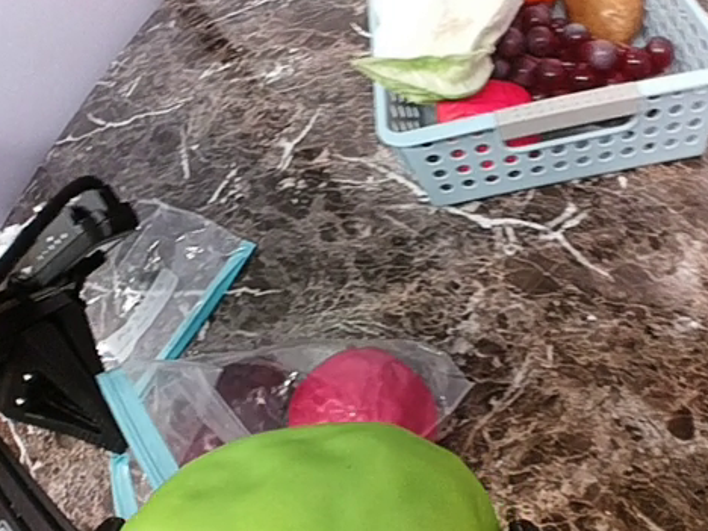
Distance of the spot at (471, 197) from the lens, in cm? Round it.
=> 33 cm
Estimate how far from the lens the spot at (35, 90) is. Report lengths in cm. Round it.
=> 67 cm
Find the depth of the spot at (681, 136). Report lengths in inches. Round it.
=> 10 in
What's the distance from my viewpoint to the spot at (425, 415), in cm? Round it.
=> 23 cm
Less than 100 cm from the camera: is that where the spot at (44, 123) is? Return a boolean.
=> true
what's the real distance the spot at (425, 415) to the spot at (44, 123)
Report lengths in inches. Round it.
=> 30 in
